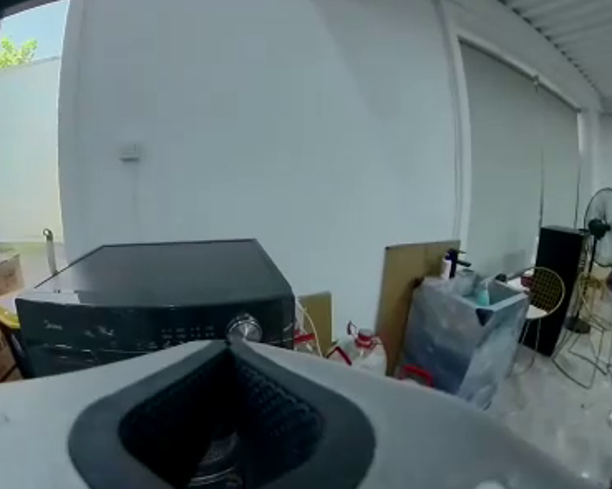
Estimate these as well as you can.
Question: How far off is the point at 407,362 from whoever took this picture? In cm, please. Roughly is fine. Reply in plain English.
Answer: The camera is 160 cm from the point at 407,362.

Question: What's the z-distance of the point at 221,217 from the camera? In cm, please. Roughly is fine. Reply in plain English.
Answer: Maybe 110 cm.

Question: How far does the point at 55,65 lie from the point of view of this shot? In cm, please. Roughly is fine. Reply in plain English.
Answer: The camera is 78 cm from the point at 55,65.

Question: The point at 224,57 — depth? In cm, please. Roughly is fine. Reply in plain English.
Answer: 93 cm, roughly.

